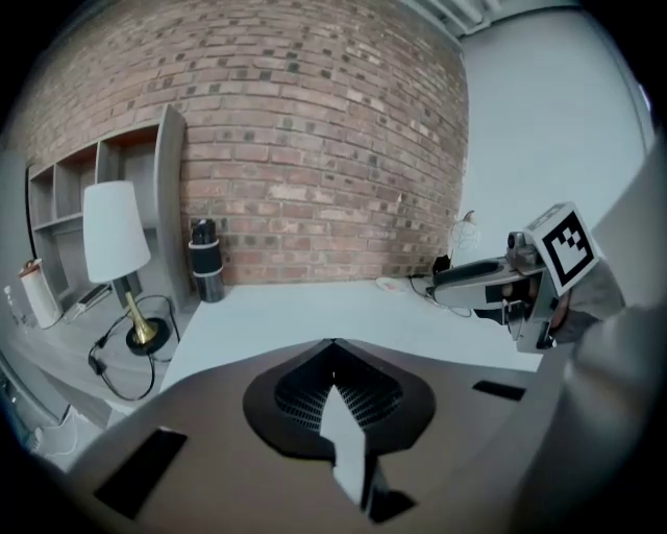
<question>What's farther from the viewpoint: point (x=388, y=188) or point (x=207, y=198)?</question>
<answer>Point (x=388, y=188)</answer>
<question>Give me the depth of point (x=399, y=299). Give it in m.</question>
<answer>About 0.618 meters</answer>
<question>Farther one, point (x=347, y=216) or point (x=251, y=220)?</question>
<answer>Point (x=347, y=216)</answer>
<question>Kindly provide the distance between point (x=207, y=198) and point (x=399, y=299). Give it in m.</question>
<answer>About 0.799 meters</answer>
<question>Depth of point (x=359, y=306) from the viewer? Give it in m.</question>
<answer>About 0.545 meters</answer>
